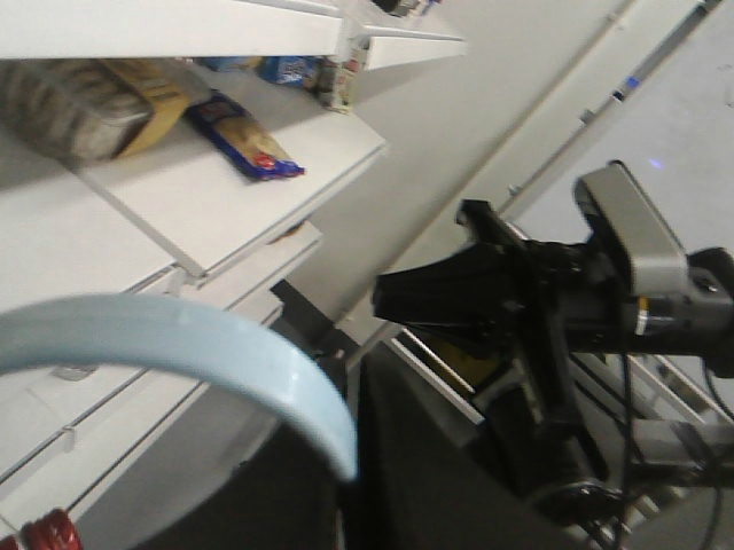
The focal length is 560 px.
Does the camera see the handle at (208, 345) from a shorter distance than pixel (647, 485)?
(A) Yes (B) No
(A) Yes
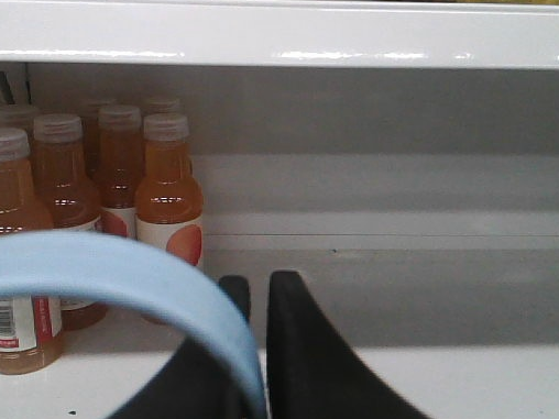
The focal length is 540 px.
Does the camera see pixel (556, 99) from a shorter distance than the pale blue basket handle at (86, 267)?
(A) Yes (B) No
(B) No
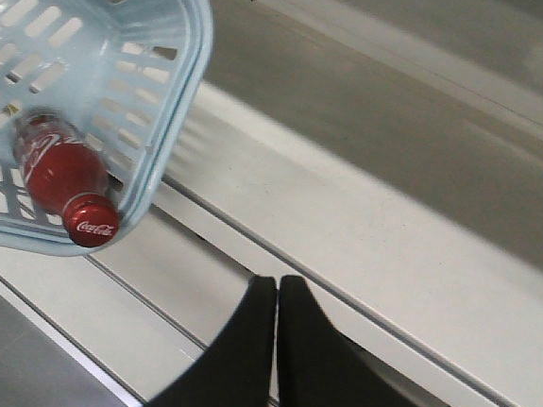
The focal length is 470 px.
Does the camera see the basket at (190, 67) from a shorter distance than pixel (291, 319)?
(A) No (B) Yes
(A) No
